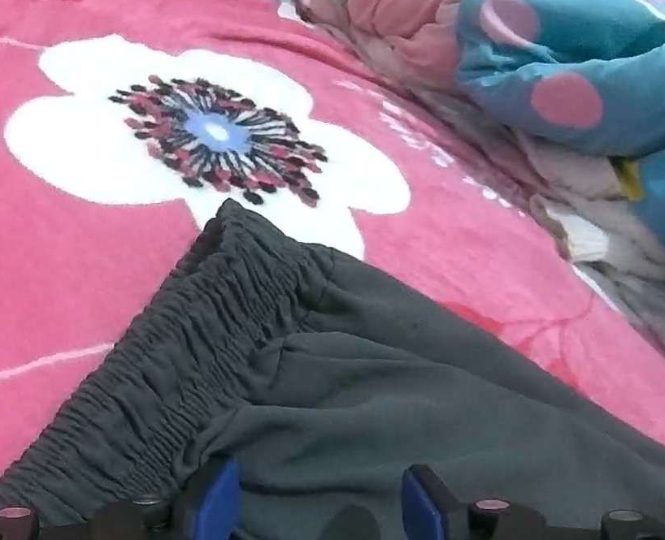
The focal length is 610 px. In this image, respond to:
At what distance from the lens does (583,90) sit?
1.439 feet

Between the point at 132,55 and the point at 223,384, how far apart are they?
0.270m

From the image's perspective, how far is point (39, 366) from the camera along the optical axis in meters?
0.153

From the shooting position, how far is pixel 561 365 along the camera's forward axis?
1.046ft

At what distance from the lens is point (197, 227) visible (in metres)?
0.249

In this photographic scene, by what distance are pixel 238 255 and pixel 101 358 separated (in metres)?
0.056

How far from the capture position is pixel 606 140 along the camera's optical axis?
461mm

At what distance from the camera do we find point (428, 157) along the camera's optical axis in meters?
0.465

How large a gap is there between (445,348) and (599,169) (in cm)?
36.1

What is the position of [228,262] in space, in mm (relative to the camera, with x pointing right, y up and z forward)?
(-33, 3, 193)

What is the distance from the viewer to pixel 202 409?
6.21 inches

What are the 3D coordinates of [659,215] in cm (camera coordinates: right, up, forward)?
(26.6, 5.0, 44.4)

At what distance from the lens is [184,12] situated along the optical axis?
18.18 inches

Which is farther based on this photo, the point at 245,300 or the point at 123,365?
the point at 245,300

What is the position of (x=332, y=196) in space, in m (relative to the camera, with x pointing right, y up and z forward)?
(0.000, 0.040, 0.334)

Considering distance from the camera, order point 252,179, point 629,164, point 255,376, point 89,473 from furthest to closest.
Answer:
1. point 629,164
2. point 252,179
3. point 255,376
4. point 89,473

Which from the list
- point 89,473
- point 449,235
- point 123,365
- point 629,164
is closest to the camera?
point 89,473

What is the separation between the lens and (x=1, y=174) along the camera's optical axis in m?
0.208

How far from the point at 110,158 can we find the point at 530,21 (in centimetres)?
37.9

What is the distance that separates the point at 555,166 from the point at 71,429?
48.4cm

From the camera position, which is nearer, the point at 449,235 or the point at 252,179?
the point at 252,179

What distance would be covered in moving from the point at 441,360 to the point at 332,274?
0.049 metres

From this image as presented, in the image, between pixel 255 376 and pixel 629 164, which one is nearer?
pixel 255 376
